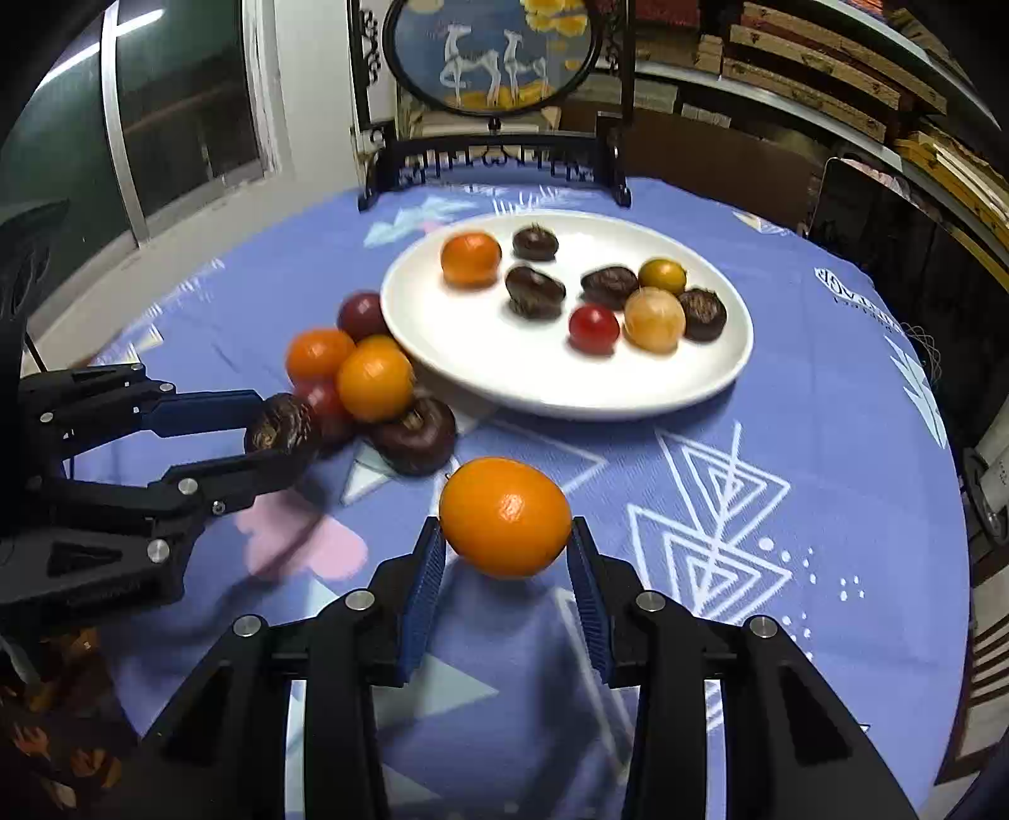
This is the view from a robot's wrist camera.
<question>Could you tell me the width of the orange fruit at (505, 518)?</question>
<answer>Approximately 4.0 centimeters.</answer>
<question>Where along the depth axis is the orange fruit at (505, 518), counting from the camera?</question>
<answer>10.2 centimeters or so.</answer>
